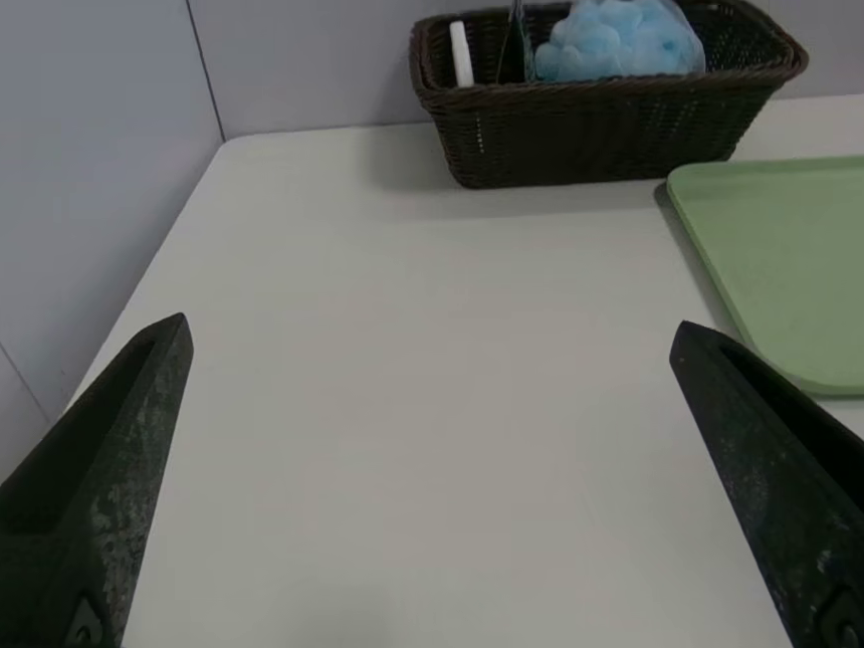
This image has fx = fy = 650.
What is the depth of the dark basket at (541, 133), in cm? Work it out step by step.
Physical size ≈ 26.8 cm
Opposite edges: (424, 106), (798, 73)
Apparent size = √((798 − 424)² + (106 − 73)²) = 375 px
Depth = focal length × physical size / apparent size = 650 × 26.8 / 375 = 46.5 cm
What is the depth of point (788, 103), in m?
0.641
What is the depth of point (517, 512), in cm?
31.8
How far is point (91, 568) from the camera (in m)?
0.078
